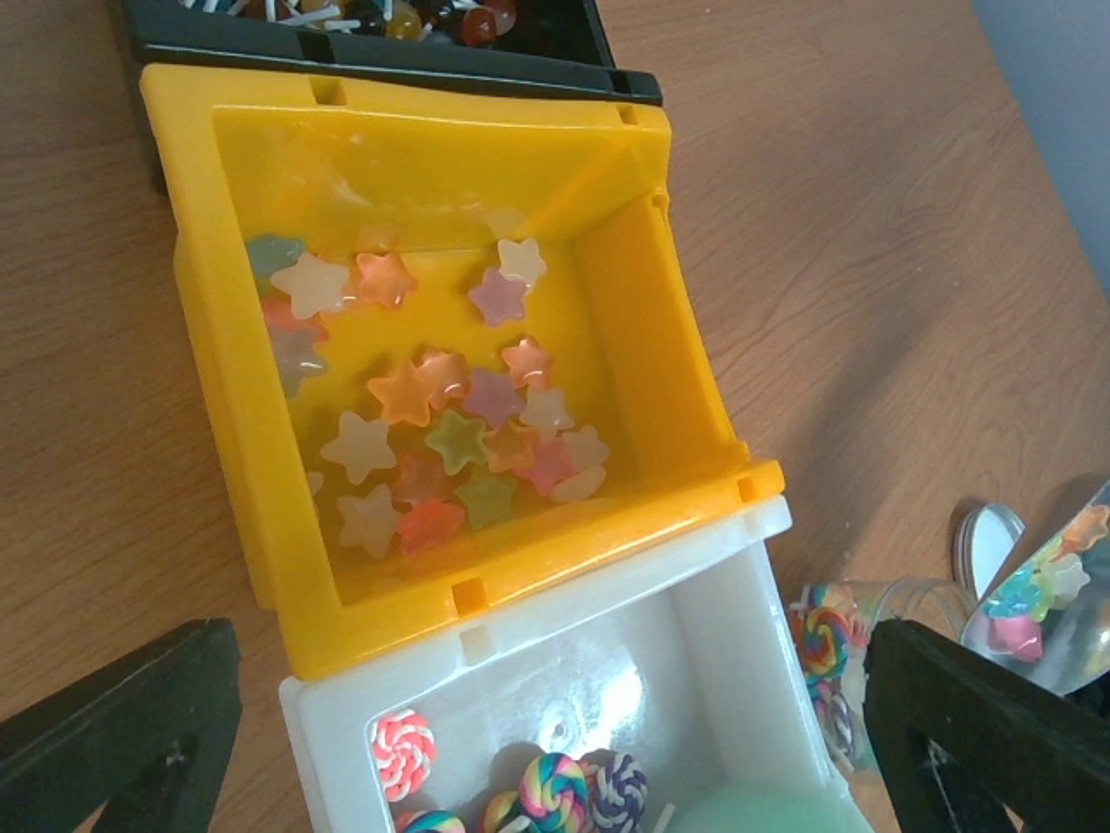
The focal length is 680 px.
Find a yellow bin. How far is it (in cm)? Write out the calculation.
Pixel: (349, 165)
Endpoints: (372, 81), (536, 590)
Size in pixels = sqrt((536 - 372)^2 + (590 - 81)^2) = 535 px
True size: about 12.0 cm
Depth = focal length * true size / size in pixels = 680 * 12.0 / 535 = 15.3 cm
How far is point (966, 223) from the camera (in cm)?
50.1
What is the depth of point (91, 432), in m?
0.174
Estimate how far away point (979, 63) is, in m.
0.585
